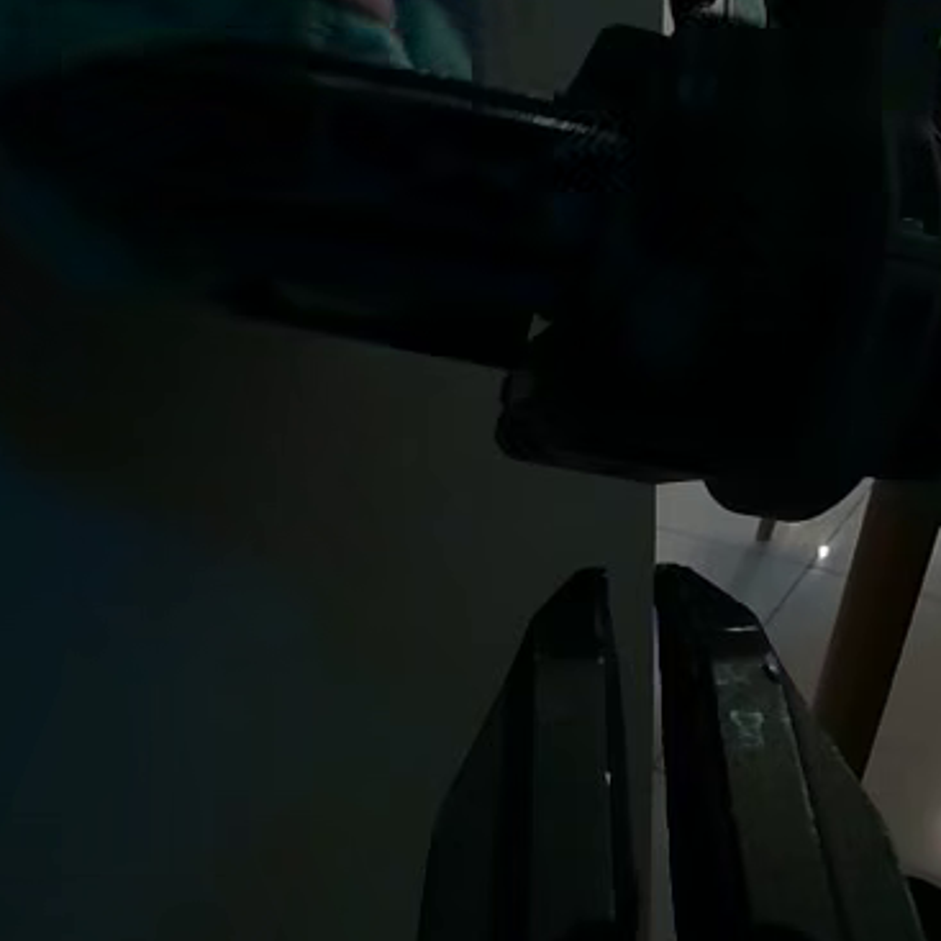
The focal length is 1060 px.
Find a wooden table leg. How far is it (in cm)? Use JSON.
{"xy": [875, 660], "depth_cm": 72.2}
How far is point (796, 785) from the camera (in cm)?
7.7
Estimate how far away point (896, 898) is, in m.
0.072
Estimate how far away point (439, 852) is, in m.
0.076
